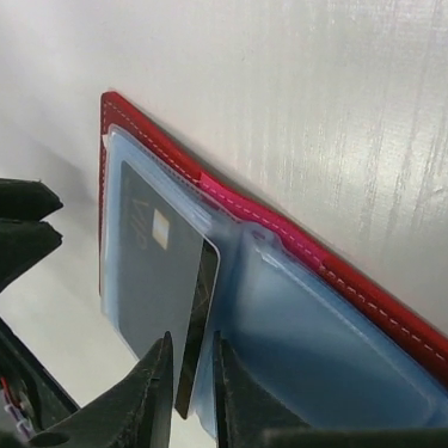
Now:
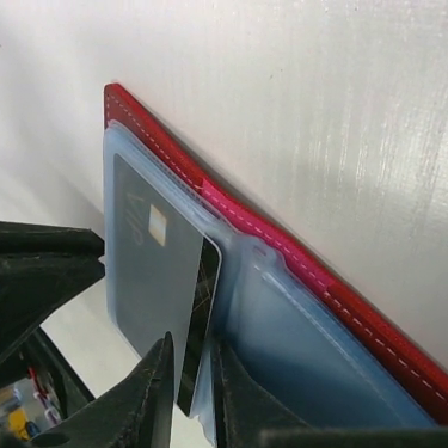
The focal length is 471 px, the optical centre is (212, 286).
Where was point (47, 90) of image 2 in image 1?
[35, 98]
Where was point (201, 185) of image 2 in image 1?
[199, 179]
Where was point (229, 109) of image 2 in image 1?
[227, 108]
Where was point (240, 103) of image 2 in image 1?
[238, 102]
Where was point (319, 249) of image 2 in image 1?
[313, 230]
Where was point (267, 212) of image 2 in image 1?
[263, 200]
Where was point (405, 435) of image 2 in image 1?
on the gripper
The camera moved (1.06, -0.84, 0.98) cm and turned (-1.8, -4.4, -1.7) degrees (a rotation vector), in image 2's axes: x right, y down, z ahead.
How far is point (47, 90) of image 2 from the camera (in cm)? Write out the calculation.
Same point in image 1: (35, 98)
Lens distortion: small
Corrected for the turn = (35, 98) rotated by (1.8, 4.4, 1.7) degrees = (79, 81)
Parallax in x = 79 - 47 = 32 px
Pixels from centre = 79 - 212 = -133 px
Depth = (focal length * move right - pixels from centre * move ahead) / parallax = (471 * 1.06 - (-133) * 0.98) / 32 = (499.26 - (-130.34)) / 32 = 629.6 / 32 = 19.7 cm
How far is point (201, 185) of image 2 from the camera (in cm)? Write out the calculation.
Same point in image 1: (199, 179)
Lens distortion: small
Corrected for the turn = (199, 179) rotated by (1.8, 4.4, 1.7) degrees = (239, 163)
Parallax in x = 239 - 201 = 38 px
Pixels from centre = 239 - 212 = 27 px
Depth = (focal length * move right - pixels from centre * move ahead) / parallax = (471 * 1.06 - 27 * 0.98) / 38 = (499.26 - 26.46) / 38 = 472.8 / 38 = 12.4 cm
